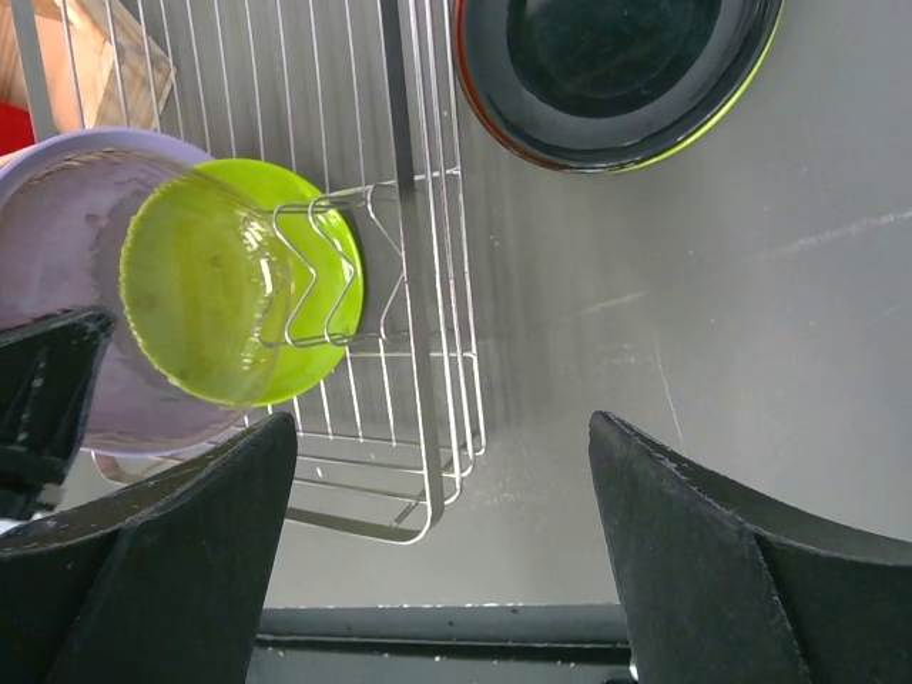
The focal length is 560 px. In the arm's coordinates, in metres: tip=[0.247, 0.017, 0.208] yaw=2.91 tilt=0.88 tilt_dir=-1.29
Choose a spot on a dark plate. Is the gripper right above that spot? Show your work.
Dark plate: at (580, 84)
Going straight down, the gripper lands at: (623, 343)
Error right in the image ~ -0.021 m
Error up in the image ~ 0.136 m
Image right, in the arm's axes = (cos(yaw), sin(yaw)) = (cos(2.91), sin(2.91)) = (-0.973, 0.230)
Image up, in the arm's axes = (-sin(yaw), cos(yaw)) = (-0.230, -0.973)
Move = error right * image right + error up * image up = -0.021 * (-0.973, 0.230) + 0.136 * (-0.230, -0.973) = (-0.011, -0.137) m
Goal = tip + move = (0.247, 0.017) + (-0.011, -0.137) = (0.236, -0.120) m
Length of the move = sqrt((-0.011)**2 + (-0.137)**2) = 0.137 m
Lined up (within 0.02 m)? 0.137 >= 0.02, so no
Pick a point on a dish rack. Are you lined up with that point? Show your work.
Dish rack: at (334, 91)
Going straight down, the gripper lands at: (623, 343)
Error right in the image ~ -0.205 m
Error up in the image ~ 0.163 m
Image right, in the arm's axes = (cos(yaw), sin(yaw)) = (cos(2.91), sin(2.91)) = (-0.973, 0.230)
Image up, in the arm's axes = (-sin(yaw), cos(yaw)) = (-0.230, -0.973)
Move = error right * image right + error up * image up = -0.205 * (-0.973, 0.230) + 0.163 * (-0.230, -0.973) = (0.162, -0.206) m
Goal = tip + move = (0.247, 0.017) + (0.162, -0.206) = (0.409, -0.189) m
Length of the move = sqrt(0.162**2 + (-0.206)**2) = 0.262 m
Lined up (within 0.02 m)? 0.262 >= 0.02, so no
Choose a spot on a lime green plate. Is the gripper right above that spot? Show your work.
Lime green plate: at (264, 181)
Going straight down, the gripper lands at: (623, 343)
Error right in the image ~ -0.204 m
Error up in the image ~ 0.093 m
Image right, in the arm's axes = (cos(yaw), sin(yaw)) = (cos(2.91), sin(2.91)) = (-0.973, 0.230)
Image up, in the arm's axes = (-sin(yaw), cos(yaw)) = (-0.230, -0.973)
Move = error right * image right + error up * image up = -0.204 * (-0.973, 0.230) + 0.093 * (-0.230, -0.973) = (0.177, -0.137) m
Goal = tip + move = (0.247, 0.017) + (0.177, -0.137) = (0.424, -0.120) m
Length of the move = sqrt(0.177**2 + (-0.137)**2) = 0.224 m
Lined up (within 0.02 m)? 0.224 >= 0.02, so no
